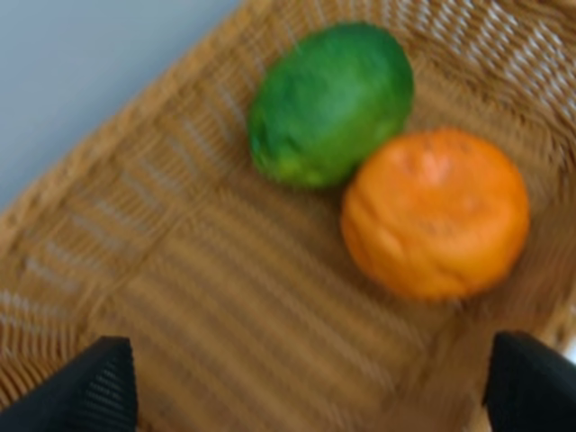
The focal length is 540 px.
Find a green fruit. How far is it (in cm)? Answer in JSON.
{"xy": [329, 103], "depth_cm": 21.2}
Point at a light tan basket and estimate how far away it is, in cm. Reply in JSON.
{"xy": [224, 297], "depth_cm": 24.8}
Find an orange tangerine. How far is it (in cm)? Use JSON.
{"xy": [436, 212], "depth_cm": 20.2}
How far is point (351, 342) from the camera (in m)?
0.239
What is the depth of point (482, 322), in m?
0.222
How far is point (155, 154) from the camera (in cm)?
23.8
